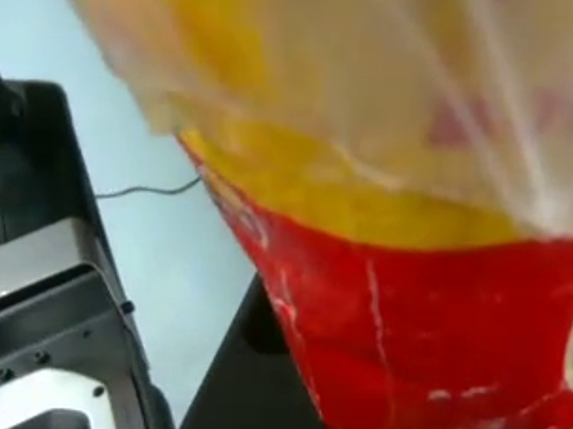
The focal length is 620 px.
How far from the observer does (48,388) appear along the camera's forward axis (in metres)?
0.446

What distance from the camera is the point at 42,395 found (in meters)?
0.443

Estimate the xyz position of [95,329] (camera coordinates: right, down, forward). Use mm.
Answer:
(-135, 83, 475)

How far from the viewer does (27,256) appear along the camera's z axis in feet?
1.618

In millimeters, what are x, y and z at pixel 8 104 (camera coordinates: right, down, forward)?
(-237, -96, 573)

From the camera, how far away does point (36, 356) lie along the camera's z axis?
469mm

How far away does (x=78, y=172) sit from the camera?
55.5cm

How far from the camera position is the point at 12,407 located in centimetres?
44.3

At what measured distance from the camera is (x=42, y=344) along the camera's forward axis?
47.3cm

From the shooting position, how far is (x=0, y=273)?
0.488 m

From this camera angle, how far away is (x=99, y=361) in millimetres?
455
